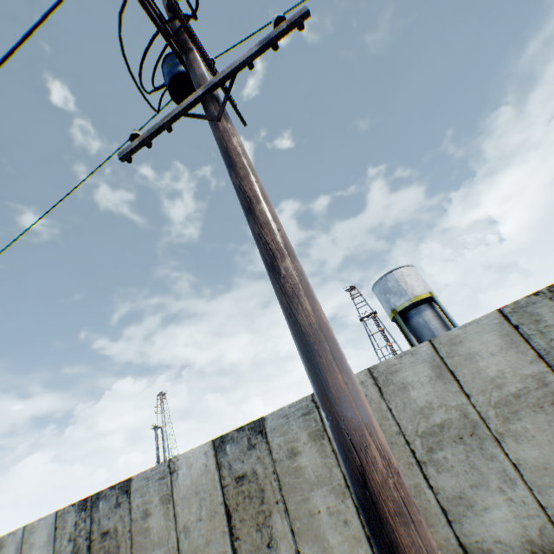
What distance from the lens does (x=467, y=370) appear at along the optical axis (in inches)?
181

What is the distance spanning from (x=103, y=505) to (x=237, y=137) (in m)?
8.61

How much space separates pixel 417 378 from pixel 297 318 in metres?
4.44

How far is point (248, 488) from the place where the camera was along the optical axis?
209 inches

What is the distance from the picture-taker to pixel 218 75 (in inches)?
108

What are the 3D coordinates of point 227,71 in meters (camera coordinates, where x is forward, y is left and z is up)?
(2.71, 0.49, 2.01)

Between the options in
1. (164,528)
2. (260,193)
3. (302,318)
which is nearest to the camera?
(302,318)

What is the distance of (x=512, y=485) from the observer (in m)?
3.90

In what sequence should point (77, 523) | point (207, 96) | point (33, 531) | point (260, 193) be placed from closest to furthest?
1. point (260, 193)
2. point (207, 96)
3. point (77, 523)
4. point (33, 531)

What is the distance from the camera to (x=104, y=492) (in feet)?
21.8

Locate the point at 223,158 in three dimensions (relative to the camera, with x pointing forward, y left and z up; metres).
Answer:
(2.32, 0.45, 0.99)

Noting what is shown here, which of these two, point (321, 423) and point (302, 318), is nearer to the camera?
point (302, 318)

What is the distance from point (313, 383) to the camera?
1311 mm

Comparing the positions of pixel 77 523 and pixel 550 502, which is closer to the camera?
pixel 550 502

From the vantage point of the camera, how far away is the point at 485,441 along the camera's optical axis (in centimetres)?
419

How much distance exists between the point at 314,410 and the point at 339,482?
3.84 ft

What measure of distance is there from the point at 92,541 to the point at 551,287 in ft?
34.8

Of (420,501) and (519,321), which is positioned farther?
(519,321)

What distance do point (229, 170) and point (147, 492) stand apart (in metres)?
7.35

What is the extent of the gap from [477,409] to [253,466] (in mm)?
4117

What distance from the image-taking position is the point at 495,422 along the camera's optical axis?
4215 mm

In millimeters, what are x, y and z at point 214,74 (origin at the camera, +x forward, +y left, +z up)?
(3771, 854, 2764)

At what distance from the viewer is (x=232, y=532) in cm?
515
